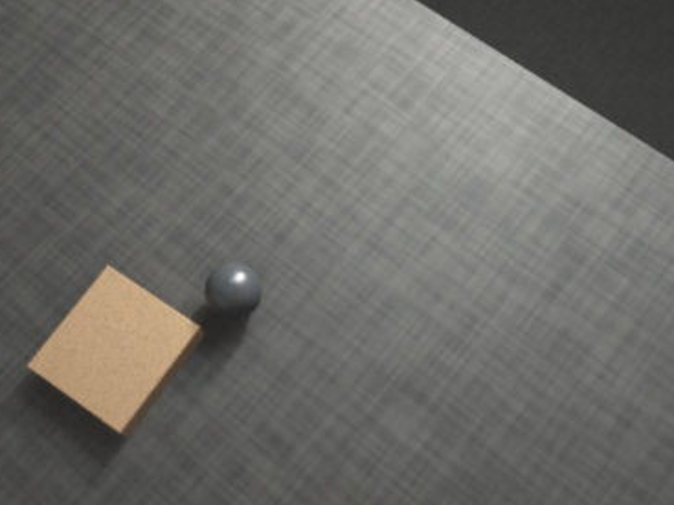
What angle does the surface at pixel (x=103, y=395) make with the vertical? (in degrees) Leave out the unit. 90
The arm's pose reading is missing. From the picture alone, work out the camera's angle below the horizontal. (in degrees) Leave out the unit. 68
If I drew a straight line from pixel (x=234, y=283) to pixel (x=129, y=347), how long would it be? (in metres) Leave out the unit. 0.08
